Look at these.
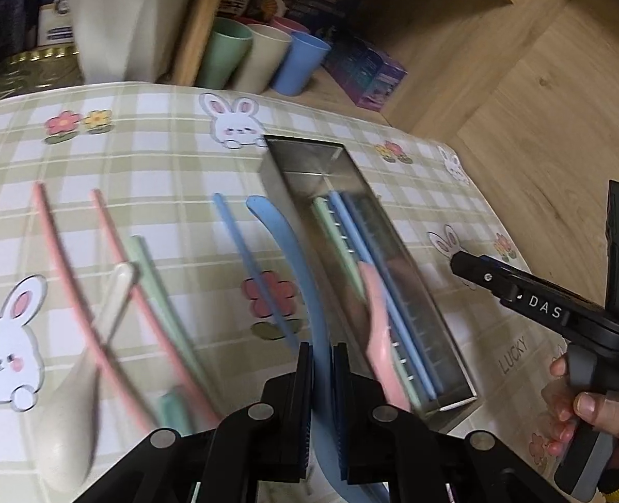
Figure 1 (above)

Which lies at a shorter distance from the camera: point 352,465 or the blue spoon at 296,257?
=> point 352,465
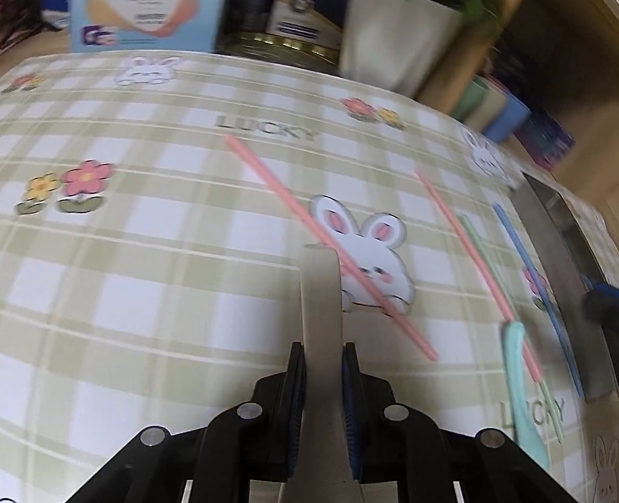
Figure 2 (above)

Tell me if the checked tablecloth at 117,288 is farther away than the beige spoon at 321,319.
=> Yes
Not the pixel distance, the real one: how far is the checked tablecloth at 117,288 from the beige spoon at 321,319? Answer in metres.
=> 0.112
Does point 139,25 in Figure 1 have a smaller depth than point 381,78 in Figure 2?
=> Yes
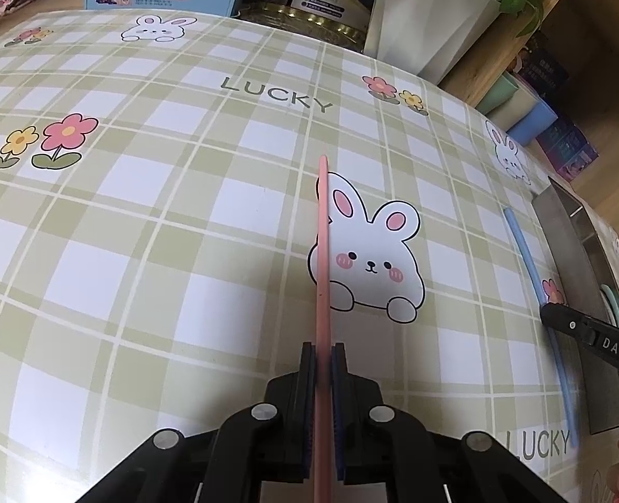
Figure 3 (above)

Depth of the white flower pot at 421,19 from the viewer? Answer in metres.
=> 0.292
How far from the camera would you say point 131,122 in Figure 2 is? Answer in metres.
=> 0.230
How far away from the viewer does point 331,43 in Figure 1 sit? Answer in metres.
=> 0.616
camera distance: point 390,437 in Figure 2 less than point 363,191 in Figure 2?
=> Yes
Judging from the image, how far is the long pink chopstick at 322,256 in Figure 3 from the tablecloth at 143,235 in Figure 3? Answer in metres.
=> 0.089
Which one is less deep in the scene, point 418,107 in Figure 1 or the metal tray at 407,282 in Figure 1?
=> metal tray at 407,282 in Figure 1
